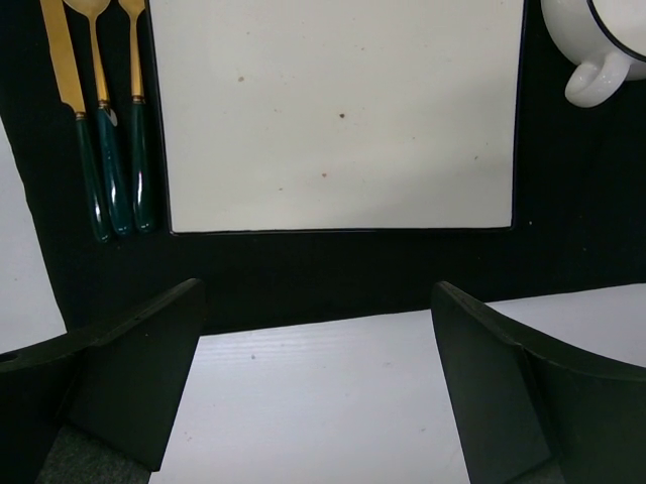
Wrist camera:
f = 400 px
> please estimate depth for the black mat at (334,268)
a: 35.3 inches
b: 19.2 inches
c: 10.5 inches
c
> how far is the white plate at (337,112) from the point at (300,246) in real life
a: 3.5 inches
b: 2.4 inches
a
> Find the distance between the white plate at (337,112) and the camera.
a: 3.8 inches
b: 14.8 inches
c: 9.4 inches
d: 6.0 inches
c
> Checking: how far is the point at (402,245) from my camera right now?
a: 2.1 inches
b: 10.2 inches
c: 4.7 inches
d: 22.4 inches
b
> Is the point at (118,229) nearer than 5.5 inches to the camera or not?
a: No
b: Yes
a
